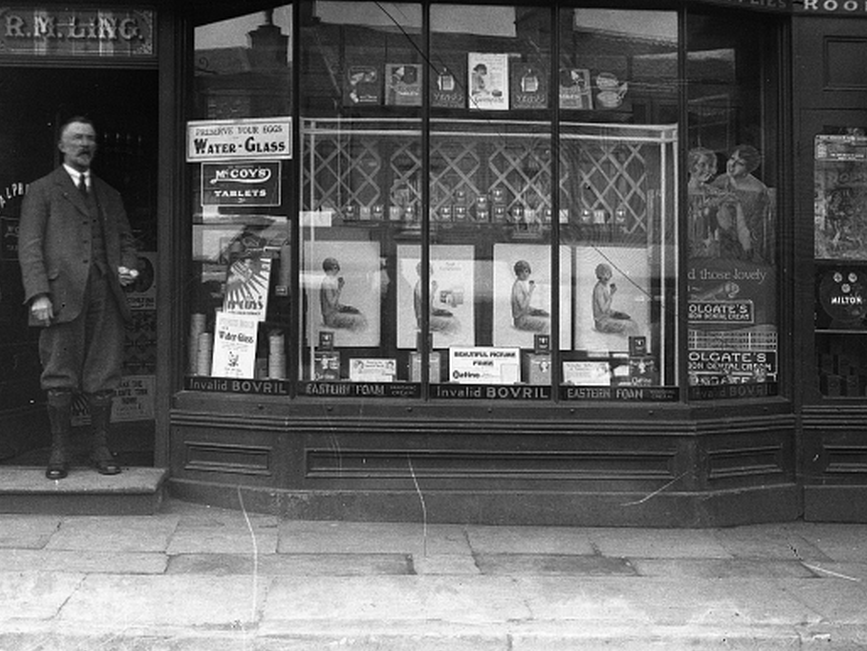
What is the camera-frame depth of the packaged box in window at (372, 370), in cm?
732.0
